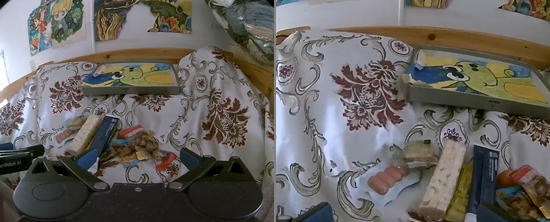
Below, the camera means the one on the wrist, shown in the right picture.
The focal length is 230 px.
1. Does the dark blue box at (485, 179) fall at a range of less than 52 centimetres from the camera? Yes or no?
Yes.
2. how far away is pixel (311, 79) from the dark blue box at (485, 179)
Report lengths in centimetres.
34
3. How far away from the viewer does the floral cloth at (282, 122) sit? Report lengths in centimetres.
33
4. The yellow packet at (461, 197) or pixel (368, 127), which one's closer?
yellow packet at (461, 197)
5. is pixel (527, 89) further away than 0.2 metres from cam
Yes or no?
Yes.
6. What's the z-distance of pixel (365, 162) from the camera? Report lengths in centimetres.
34
